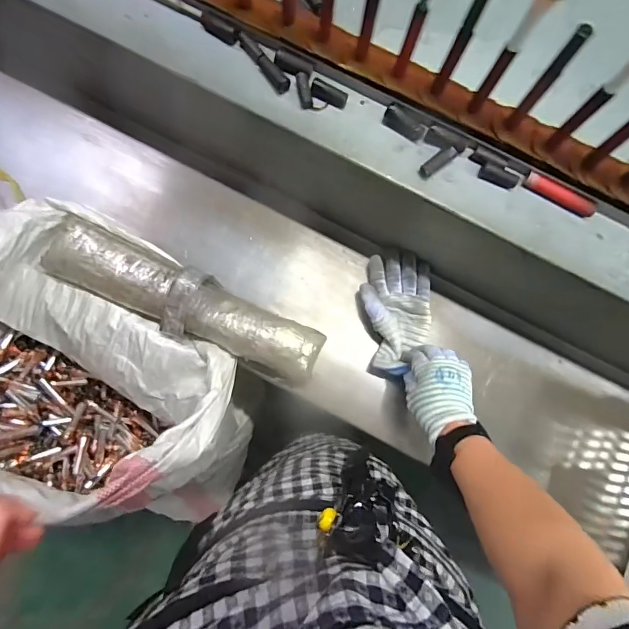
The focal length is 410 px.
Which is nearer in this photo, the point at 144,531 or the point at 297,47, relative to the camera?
the point at 297,47

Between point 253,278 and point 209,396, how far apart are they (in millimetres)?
212

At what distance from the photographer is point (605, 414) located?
0.65 meters

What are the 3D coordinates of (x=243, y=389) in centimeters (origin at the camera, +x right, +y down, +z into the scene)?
(-15.9, 16.6, 91.3)

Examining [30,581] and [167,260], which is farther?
[30,581]

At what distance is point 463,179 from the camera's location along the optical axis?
50.4cm

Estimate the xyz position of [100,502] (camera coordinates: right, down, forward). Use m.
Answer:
(-0.212, 0.186, 0.408)

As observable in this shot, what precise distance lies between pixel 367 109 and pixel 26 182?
0.57 metres

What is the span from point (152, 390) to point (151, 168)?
37.0cm

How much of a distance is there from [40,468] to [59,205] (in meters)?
0.46

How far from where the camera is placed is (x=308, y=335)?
0.58m

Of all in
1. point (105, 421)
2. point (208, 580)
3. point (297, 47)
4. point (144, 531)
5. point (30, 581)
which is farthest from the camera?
point (144, 531)

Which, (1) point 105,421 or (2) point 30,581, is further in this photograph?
(2) point 30,581

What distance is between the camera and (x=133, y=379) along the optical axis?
639 mm

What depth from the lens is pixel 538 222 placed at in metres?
0.50

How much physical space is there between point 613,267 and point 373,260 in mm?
316

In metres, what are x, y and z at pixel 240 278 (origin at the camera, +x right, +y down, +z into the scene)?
(-0.117, -0.058, 0.648)

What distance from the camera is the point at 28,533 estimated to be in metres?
0.29

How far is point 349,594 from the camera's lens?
19.7cm

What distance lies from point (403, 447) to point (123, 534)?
1035 millimetres

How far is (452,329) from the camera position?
25.70 inches

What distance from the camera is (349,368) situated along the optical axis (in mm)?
617

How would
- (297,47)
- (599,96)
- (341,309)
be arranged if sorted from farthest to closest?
(341,309) → (297,47) → (599,96)
